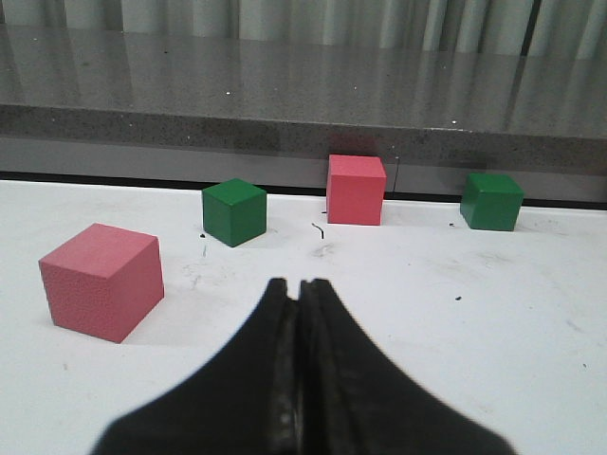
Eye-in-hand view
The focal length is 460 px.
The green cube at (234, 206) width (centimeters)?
Edge to edge, the green cube at (234, 206) spans 6 cm.

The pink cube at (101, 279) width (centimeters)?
Edge to edge, the pink cube at (101, 279) spans 9 cm.

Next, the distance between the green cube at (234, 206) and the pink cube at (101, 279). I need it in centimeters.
The segment joining the green cube at (234, 206) and the pink cube at (101, 279) has a length of 16 cm.

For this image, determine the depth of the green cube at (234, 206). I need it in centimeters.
Along the camera's viewing axis, the green cube at (234, 206) is 45 cm out.

